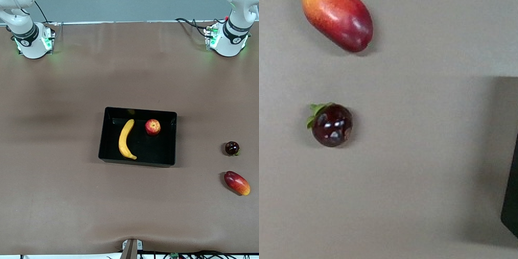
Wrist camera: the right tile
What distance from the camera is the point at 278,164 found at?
602 millimetres

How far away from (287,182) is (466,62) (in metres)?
0.319

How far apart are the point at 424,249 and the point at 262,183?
272mm

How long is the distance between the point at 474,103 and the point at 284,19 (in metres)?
0.306

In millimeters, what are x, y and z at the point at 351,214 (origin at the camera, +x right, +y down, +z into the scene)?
(-57, 132, 618)

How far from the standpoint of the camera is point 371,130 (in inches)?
24.26

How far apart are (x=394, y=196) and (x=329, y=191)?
10.0 cm

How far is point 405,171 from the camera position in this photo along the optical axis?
625 millimetres

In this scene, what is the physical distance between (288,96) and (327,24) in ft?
0.399

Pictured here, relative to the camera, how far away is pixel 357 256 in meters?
0.622

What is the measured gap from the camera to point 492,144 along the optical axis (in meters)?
0.639

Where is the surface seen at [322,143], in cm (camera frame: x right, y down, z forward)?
(-9.5, 2.0, 57.1)

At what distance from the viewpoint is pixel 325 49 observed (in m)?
0.604

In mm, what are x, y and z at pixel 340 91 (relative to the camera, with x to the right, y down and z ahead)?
(-72, -56, 609)

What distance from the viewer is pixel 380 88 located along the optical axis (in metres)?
0.615

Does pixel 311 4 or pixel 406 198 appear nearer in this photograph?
pixel 311 4

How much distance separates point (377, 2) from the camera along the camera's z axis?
2.002 feet

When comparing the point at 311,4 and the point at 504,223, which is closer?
the point at 311,4

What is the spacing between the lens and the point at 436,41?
0.622 m

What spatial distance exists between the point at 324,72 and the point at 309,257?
287mm

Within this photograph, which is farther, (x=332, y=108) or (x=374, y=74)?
(x=374, y=74)
